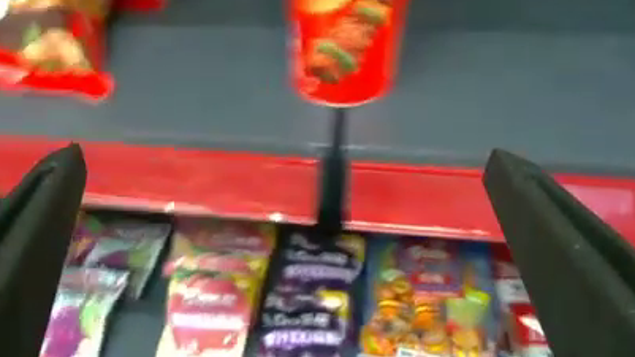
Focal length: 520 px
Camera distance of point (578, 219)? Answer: 108 millimetres
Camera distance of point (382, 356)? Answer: 621 millimetres
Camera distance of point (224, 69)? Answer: 368 millimetres
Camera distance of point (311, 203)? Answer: 309 millimetres
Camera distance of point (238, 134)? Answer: 315 millimetres
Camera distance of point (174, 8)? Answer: 435 millimetres
